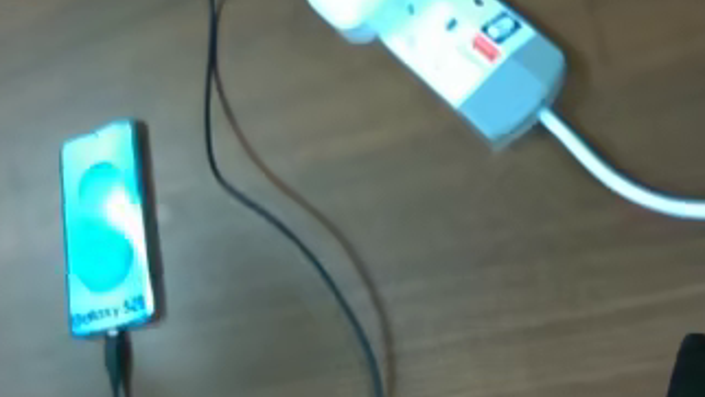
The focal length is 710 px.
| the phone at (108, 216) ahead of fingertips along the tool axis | 35.1 cm. |
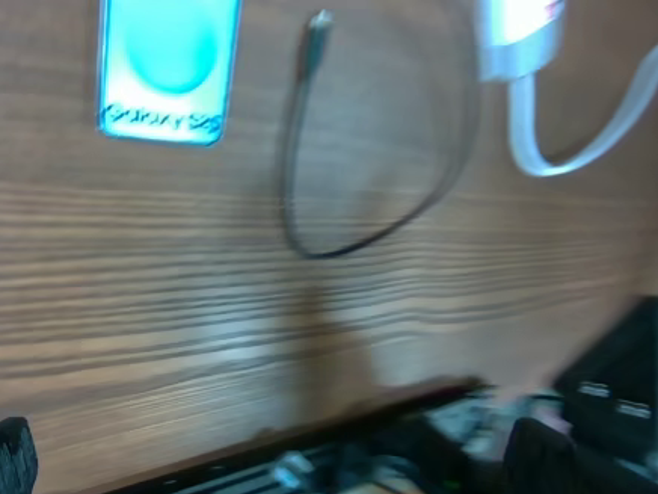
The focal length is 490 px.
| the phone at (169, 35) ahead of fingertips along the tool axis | 21.3 cm. |
